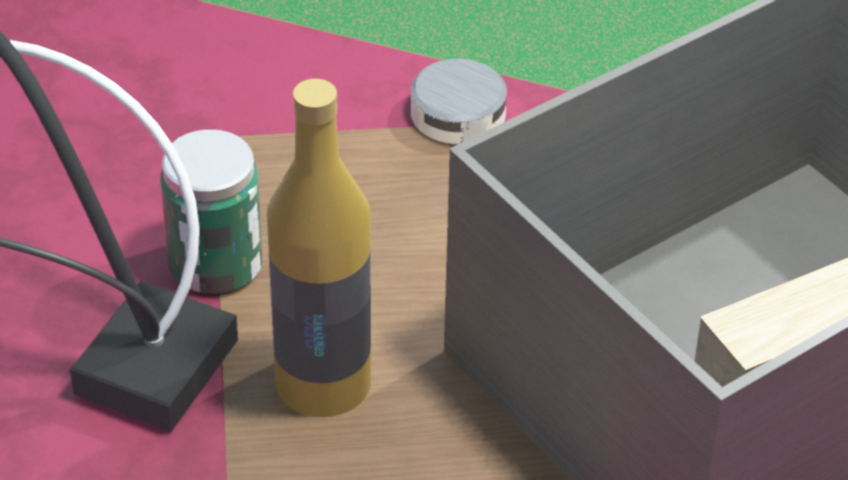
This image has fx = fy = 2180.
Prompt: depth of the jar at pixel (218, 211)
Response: Approximately 1.73 metres

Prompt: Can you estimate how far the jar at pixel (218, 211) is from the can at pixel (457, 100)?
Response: Approximately 0.29 metres

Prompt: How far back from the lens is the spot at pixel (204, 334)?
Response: Approximately 1.72 metres

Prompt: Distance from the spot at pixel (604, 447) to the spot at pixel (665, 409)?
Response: Approximately 0.11 metres

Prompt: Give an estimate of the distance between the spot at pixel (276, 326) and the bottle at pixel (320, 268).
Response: Approximately 0.09 metres

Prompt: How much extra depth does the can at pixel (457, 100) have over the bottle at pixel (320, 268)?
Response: Approximately 0.33 metres

